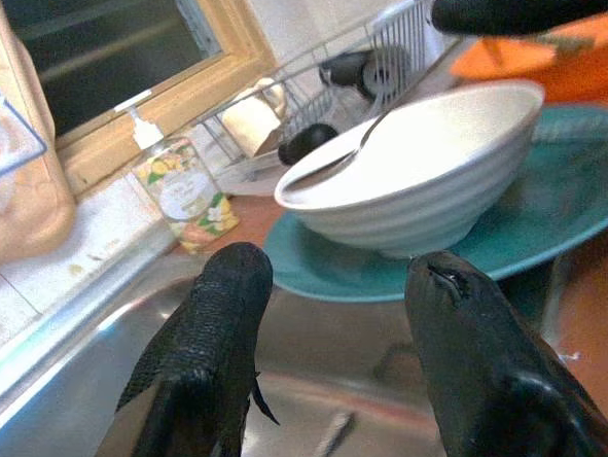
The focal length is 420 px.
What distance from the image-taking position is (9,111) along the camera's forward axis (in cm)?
43.4

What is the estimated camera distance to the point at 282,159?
50.7cm

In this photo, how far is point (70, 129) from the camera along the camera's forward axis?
572mm

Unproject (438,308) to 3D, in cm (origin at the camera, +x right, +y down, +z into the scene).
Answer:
(2.6, 1.6, 8.1)

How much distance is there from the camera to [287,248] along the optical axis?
28.4 centimetres

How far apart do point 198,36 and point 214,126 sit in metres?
0.229

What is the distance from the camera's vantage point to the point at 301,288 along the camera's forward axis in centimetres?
22.3

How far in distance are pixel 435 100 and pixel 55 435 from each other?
445 mm

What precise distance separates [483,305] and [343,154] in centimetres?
26.9

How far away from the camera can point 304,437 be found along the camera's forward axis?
15.48 inches

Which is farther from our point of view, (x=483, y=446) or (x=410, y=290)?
(x=410, y=290)

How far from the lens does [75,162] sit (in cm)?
52.0

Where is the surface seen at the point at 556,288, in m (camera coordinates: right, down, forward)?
(0.121, 0.029, 0.199)

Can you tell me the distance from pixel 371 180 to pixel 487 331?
0.265m

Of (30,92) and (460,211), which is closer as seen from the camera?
(460,211)

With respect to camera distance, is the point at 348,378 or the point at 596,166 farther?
the point at 348,378

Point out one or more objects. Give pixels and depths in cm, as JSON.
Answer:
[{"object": "spoon", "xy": [337, 160], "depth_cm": 32.7}]

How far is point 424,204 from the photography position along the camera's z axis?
19.9 centimetres
